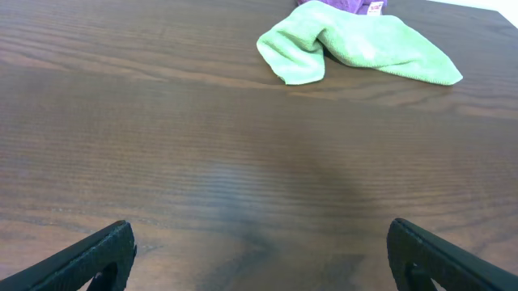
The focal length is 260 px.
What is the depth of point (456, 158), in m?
0.29
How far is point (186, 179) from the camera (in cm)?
22.8
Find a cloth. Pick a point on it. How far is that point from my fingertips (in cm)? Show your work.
Where the fingertips would meet: pixel (256, 240), depth ≈ 9.5 cm
Cloth: pixel (371, 41), depth ≈ 35.6 cm
Forward = object depth − fingertip depth = 35.6 − 9.5 = 26.1 cm
Right of the fingertips ≈ 15.6 cm
Down from the fingertips ≈ -17.5 cm
Total distance = √(forward² + right² + down²) = √(26.1² + 15.6² + (-17.5)²) = 35.1 cm
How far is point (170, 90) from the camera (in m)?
0.29
